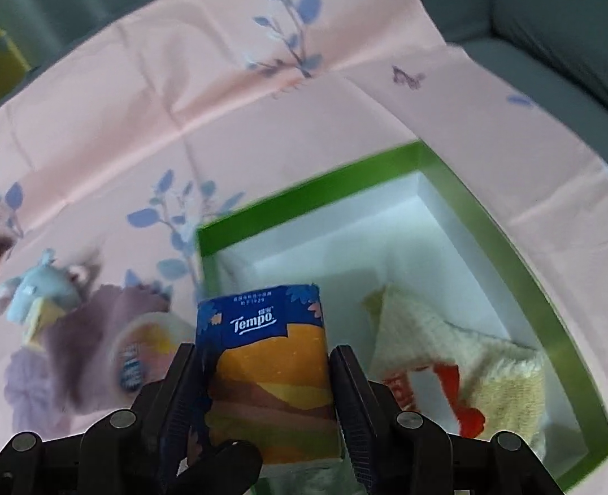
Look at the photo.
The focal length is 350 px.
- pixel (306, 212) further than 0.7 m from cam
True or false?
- false
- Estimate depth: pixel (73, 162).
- 0.465 m
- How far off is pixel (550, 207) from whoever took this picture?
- 0.292 m
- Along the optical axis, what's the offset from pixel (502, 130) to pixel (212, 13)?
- 0.067 m
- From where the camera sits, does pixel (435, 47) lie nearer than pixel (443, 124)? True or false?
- false
